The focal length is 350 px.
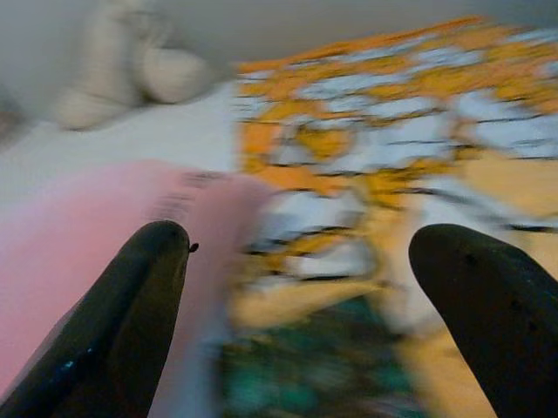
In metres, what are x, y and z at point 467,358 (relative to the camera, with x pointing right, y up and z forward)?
(0.044, -0.035, 0.082)

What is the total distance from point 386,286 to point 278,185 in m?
0.24

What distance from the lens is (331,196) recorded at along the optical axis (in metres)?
0.42

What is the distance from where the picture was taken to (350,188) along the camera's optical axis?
0.42 m

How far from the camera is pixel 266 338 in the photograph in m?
0.27

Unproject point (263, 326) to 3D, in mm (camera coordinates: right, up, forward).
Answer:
(-12, -94, 277)

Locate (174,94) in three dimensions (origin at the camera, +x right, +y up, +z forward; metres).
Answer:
(-0.291, 0.316, 0.991)

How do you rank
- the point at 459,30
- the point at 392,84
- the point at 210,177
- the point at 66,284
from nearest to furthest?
the point at 66,284
the point at 210,177
the point at 392,84
the point at 459,30

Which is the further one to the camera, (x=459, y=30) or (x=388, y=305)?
(x=459, y=30)

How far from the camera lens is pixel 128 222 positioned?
0.850 feet

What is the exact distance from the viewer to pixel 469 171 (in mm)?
420

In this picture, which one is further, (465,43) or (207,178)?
(465,43)

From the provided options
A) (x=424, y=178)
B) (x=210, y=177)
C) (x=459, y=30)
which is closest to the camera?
(x=210, y=177)

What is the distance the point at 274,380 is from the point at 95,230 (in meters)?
0.16

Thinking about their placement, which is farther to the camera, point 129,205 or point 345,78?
point 345,78

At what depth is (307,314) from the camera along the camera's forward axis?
27.4 centimetres

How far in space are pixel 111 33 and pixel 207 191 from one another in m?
0.86

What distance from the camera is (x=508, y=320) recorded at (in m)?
0.07

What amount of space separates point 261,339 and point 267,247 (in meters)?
0.11

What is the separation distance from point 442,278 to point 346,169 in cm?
38.7

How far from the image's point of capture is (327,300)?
0.913 feet

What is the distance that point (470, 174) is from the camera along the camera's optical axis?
0.41 metres

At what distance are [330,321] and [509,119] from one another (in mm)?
434
